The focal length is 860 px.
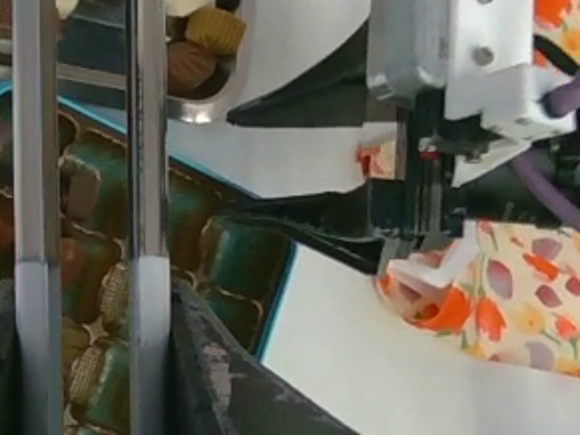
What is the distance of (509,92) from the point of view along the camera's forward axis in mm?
276

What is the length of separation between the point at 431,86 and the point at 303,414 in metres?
0.199

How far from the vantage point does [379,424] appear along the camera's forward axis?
0.571 meters

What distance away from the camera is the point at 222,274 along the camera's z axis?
44.9 cm

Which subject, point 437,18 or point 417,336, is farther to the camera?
point 417,336

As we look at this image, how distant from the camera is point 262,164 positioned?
20.20 inches

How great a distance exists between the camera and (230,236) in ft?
1.477

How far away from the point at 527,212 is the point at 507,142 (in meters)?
0.062

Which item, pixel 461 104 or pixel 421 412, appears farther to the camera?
pixel 421 412

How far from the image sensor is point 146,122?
119mm

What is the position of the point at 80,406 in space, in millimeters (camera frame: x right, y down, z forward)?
(-101, 91, 407)

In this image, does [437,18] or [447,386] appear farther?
[447,386]

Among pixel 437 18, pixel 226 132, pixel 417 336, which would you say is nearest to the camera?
pixel 437 18

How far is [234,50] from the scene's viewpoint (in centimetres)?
47.4

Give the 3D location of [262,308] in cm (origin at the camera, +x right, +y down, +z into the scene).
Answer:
(-1.6, 4.6, 45.1)

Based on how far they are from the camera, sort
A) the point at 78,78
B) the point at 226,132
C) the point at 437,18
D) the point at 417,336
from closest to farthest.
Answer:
the point at 437,18
the point at 78,78
the point at 226,132
the point at 417,336

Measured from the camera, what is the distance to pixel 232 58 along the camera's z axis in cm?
48.7

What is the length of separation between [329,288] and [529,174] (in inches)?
8.77

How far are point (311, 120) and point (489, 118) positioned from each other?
0.139 meters

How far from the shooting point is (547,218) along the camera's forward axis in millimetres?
358

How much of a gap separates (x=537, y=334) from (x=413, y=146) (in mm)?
346

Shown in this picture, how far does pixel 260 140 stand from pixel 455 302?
15.5cm

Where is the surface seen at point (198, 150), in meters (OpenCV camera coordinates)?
(-0.053, -0.038, 0.486)
